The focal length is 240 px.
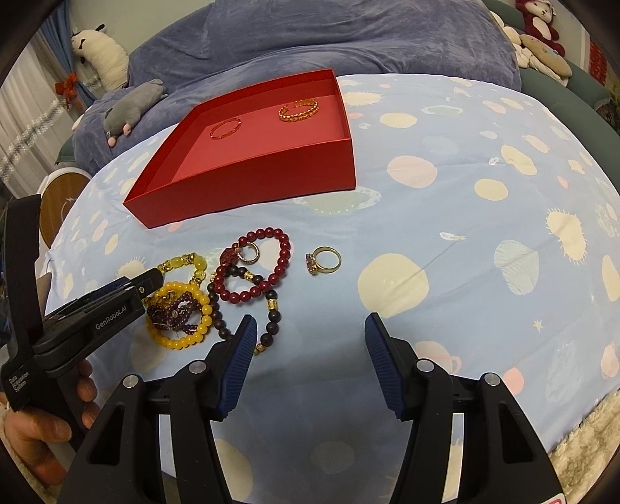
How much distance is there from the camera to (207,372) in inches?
2.76

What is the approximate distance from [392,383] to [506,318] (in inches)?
4.00

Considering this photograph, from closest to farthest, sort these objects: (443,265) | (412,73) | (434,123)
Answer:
(443,265) < (434,123) < (412,73)

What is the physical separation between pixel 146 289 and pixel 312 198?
159mm

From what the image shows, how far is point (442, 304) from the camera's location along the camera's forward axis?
0.131 m

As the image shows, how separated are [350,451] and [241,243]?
0.166 metres

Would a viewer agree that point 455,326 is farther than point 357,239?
No

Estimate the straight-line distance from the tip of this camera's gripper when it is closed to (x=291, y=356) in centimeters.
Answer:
2.6

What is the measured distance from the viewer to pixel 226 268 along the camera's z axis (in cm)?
17.3

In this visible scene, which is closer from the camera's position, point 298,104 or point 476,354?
point 476,354

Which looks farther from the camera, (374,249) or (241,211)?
(241,211)

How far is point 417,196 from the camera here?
180mm

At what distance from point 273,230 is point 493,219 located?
0.598ft

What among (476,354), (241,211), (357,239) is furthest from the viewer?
(241,211)

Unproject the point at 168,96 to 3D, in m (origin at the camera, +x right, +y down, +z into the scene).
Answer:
(-0.787, -0.908, 0.915)

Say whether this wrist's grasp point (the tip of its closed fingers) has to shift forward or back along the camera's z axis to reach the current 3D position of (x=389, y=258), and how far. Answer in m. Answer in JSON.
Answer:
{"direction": "forward", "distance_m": 0.028}

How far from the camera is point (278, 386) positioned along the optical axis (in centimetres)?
12.8

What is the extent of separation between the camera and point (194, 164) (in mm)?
285

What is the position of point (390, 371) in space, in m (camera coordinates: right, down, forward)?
(0.031, 0.044, 0.084)

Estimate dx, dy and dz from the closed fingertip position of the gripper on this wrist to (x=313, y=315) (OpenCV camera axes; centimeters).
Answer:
(0.0, -0.3, 1.9)

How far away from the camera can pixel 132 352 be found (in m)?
0.158

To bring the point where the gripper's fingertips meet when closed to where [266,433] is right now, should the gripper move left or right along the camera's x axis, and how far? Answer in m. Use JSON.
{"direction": "left", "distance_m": 0.028}

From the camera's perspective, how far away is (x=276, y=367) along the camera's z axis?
13.5 cm

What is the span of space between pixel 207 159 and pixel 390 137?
23.4 cm

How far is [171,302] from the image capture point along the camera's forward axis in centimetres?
16.1

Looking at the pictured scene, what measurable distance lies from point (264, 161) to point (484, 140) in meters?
0.254

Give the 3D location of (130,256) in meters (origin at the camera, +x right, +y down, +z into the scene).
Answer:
(-0.210, -0.005, 0.222)
